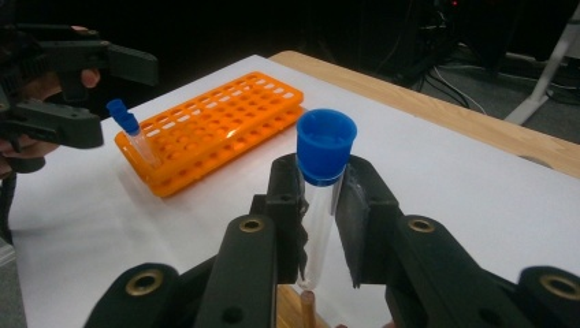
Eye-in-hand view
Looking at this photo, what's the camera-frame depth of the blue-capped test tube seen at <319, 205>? 8.8 centimetres
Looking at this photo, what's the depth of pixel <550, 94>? 149.8 centimetres
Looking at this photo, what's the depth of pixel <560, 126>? 132.0 centimetres
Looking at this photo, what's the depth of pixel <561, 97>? 147.2 centimetres
